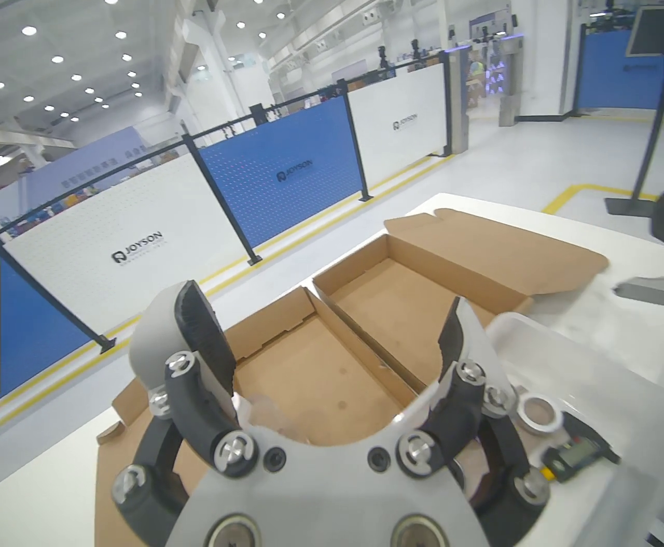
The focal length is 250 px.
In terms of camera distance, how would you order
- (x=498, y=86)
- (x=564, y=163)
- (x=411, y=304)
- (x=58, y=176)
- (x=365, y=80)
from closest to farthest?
(x=411, y=304) → (x=58, y=176) → (x=564, y=163) → (x=365, y=80) → (x=498, y=86)

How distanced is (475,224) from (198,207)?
2.12m

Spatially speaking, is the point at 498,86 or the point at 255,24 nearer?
the point at 498,86

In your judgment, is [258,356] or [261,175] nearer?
[258,356]

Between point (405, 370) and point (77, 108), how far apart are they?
5.20 m

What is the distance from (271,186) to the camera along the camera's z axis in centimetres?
229.4

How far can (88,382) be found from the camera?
1774 millimetres

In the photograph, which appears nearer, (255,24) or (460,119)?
(460,119)

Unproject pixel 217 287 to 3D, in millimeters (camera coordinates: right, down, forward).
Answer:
(-1005, 28, 2254)

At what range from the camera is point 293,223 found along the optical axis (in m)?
2.58

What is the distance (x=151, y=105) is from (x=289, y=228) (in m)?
3.16

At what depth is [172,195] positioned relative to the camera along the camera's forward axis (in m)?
1.93

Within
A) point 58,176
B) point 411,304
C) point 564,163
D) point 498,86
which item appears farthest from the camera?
point 498,86

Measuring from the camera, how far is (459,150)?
3021 millimetres

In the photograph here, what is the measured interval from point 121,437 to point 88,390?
6.432ft

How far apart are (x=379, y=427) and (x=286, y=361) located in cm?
20.0

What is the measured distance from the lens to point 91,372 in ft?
6.07

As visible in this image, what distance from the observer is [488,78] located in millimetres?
3375

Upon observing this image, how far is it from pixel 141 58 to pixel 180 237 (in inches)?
133.85

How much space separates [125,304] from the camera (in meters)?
2.07

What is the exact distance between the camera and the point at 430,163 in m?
2.98

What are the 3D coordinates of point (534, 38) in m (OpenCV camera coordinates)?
(2.619, -3.115, 2.741)

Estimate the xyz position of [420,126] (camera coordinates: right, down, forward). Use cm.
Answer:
(108.4, -183.9, 282.4)
